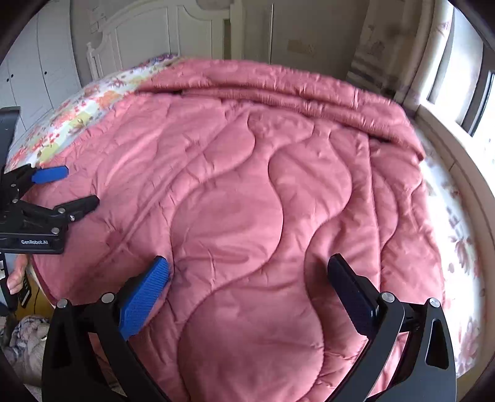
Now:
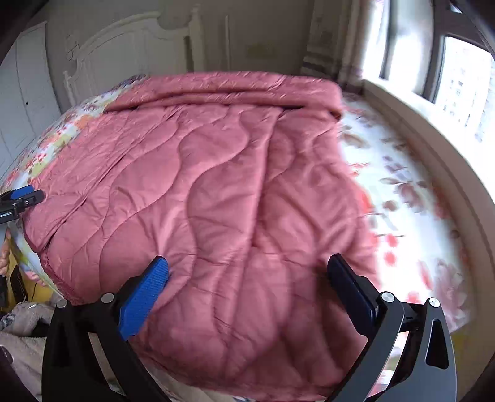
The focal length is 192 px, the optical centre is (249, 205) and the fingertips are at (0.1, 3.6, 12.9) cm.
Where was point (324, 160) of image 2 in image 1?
[423, 227]
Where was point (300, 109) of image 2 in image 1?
[388, 144]
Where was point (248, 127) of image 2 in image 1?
[347, 162]
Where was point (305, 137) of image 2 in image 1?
[406, 191]
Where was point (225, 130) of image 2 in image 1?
[323, 161]
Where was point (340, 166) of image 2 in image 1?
[434, 235]
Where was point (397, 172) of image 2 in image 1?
[455, 227]
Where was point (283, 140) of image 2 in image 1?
[387, 191]
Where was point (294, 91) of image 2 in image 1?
[379, 118]
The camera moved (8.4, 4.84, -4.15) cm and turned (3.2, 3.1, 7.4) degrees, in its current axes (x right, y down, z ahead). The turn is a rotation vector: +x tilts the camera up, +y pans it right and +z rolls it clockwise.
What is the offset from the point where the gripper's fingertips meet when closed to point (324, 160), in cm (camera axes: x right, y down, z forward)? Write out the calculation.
In image 1: (423, 227)
Lens distortion: too large to triangulate
Depth by eye ≈ 16.7 cm
Right of the camera ≈ 7.1 cm
Down from the camera ≈ -4.2 cm
From the fingertips = (right, down, depth) - fingertips = (7.1, -4.2, 16.7) - (0.1, 3.6, 12.9) = (7.0, -7.8, 3.8) cm
If I closed now, would that point be between the fingertips? no
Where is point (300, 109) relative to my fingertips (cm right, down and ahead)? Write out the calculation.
In image 1: (388, 144)
Lens distortion: too large to triangulate
Depth by eye ≈ 24.0 cm
Right of the camera ≈ 7.3 cm
Down from the camera ≈ -13.6 cm
From the fingertips = (right, down, depth) - fingertips = (7.3, -13.6, 24.0) - (0.1, 3.6, 12.9) = (7.2, -17.2, 11.1) cm
If I closed now, would that point be between the fingertips? no
